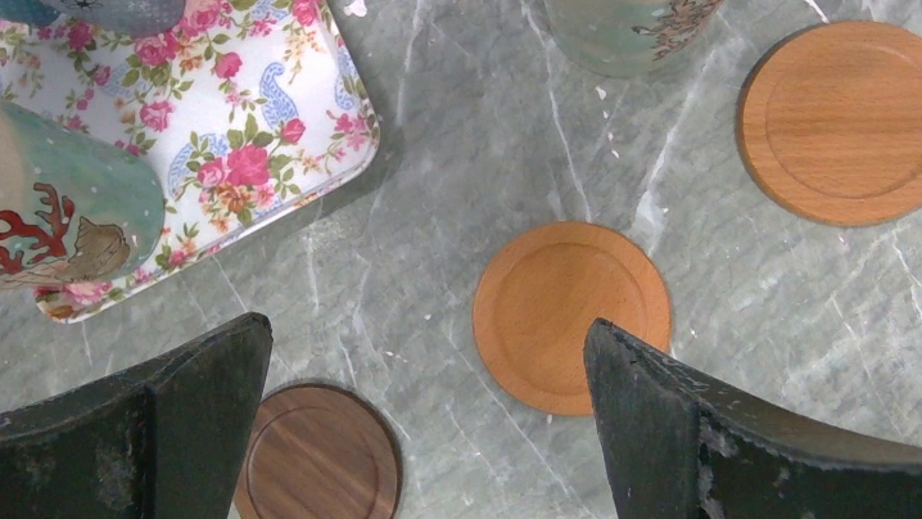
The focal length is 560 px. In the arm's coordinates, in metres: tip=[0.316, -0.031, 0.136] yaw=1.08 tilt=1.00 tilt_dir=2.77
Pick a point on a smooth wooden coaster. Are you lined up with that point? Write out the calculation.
Smooth wooden coaster: pixel (854, 113)
Where the gripper would land if lowered straight down: (481, 321)
Error right in the picture ≈ 0.165 m
Error up in the picture ≈ 0.092 m
Picture right, in the arm's axes = (cos(yaw), sin(yaw)) = (cos(1.08), sin(1.08)) = (0.471, 0.882)
Picture up, in the arm's axes = (-sin(yaw), cos(yaw)) = (-0.882, 0.471)
Move = error right · picture right + error up · picture up = 0.165 · (0.471, 0.882) + 0.092 · (-0.882, 0.471) = (-0.003, 0.189) m
Goal = tip + move = (0.316, -0.031) + (-0.003, 0.189) = (0.313, 0.158) m
Length of the move = √((-0.003)² + 0.189²) = 0.189 m
Lined up (within 0.02 m)? 0.189 ≥ 0.02, so no
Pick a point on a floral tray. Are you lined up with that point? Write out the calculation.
Floral tray: pixel (230, 98)
Where the gripper would land if lowered straight down: (481, 321)
Error right in the picture ≈ -0.136 m
Error up in the picture ≈ 0.119 m
Picture right, in the arm's axes = (cos(yaw), sin(yaw)) = (cos(1.08), sin(1.08)) = (0.471, 0.882)
Picture up, in the arm's axes = (-sin(yaw), cos(yaw)) = (-0.882, 0.471)
Move = error right · picture right + error up · picture up = -0.136 · (0.471, 0.882) + 0.119 · (-0.882, 0.471) = (-0.169, -0.064) m
Goal = tip + move = (0.316, -0.031) + (-0.169, -0.064) = (0.147, -0.095) m
Length of the move = √((-0.169)² + (-0.064)²) = 0.181 m
Lined up (within 0.02 m)? 0.181 ≥ 0.02, so no
